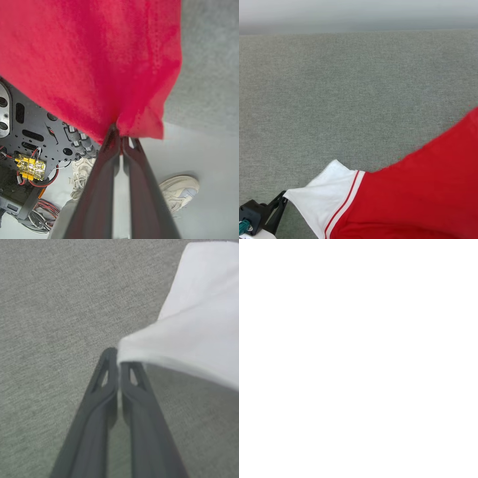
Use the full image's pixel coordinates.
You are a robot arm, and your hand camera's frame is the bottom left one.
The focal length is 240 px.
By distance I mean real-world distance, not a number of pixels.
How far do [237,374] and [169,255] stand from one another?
0.309 feet

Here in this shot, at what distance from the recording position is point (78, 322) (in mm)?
153

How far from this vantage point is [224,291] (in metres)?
0.140

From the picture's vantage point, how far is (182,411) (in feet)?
0.425

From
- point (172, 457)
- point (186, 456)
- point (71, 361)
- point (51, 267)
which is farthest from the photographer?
point (51, 267)

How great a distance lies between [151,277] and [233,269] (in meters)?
0.054

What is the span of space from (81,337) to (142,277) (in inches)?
2.30

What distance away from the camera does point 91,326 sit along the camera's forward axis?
15.1cm

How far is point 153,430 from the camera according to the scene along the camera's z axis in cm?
6.6

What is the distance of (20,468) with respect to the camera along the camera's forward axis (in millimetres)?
132

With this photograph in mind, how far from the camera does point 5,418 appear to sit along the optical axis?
140mm

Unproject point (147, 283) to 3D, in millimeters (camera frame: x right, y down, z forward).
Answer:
(19, -50, 156)

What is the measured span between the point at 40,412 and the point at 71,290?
0.081m

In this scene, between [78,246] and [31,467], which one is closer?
[31,467]

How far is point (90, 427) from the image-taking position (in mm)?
69

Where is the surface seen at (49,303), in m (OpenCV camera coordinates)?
(-0.047, -0.037, 0.161)

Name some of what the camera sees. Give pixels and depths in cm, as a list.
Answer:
- sleeve (226, 310): 13.2 cm

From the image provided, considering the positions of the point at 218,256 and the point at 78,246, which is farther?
the point at 78,246
